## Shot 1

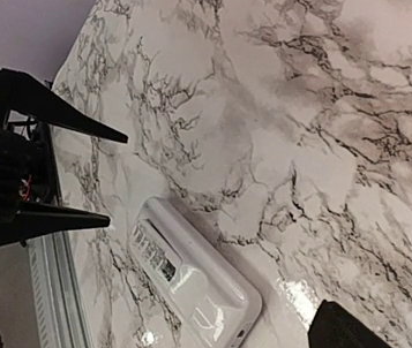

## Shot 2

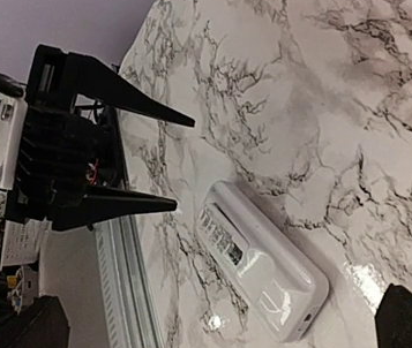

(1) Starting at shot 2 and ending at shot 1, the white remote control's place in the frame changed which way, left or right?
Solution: Left.
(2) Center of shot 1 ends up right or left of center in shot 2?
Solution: Right.
